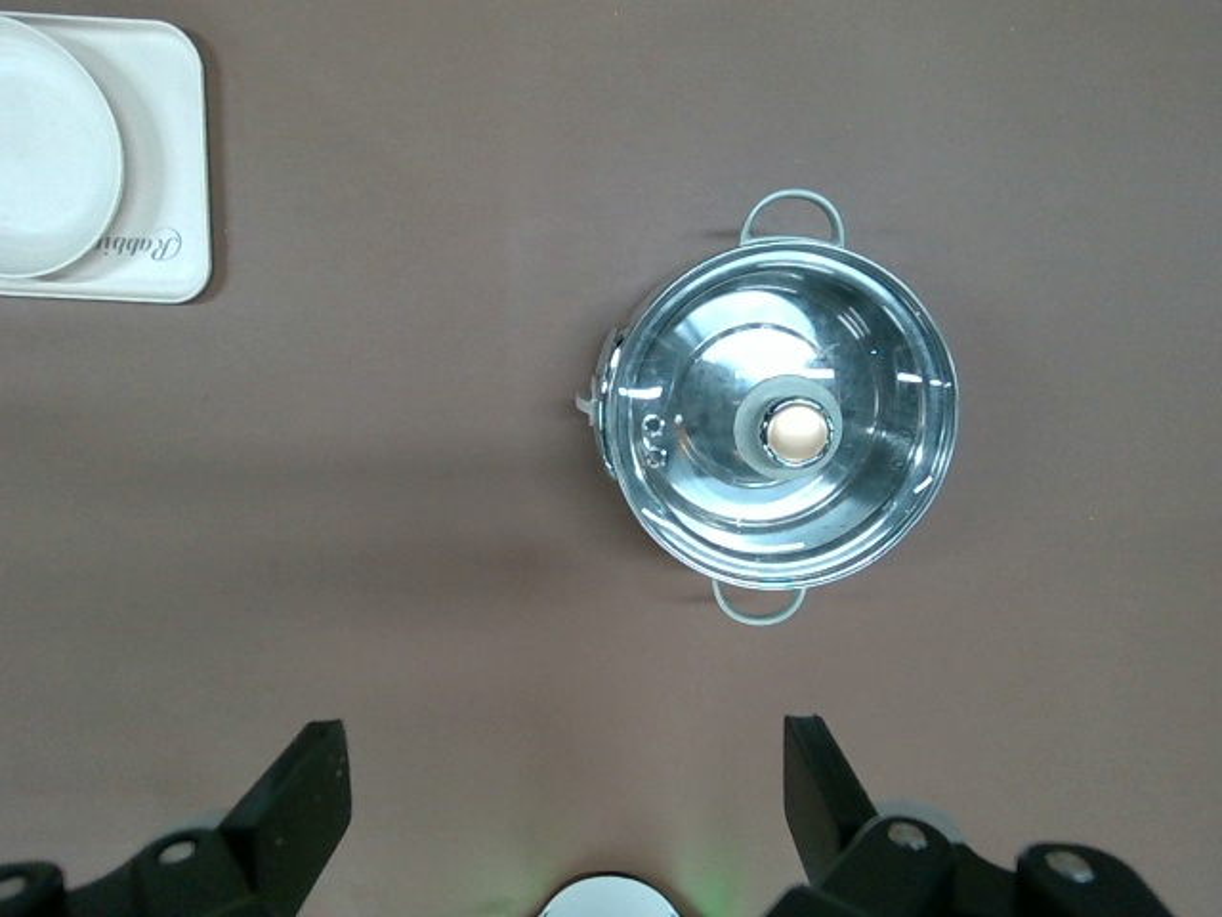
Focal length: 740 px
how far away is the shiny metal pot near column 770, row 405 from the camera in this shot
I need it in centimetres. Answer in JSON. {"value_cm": 46.3}
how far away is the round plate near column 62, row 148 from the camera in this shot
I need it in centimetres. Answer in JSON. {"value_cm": 60.7}
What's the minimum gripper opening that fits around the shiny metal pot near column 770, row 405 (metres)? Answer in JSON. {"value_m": 0.244}
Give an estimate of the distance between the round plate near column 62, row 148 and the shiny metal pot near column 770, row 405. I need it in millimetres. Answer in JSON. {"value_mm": 617}
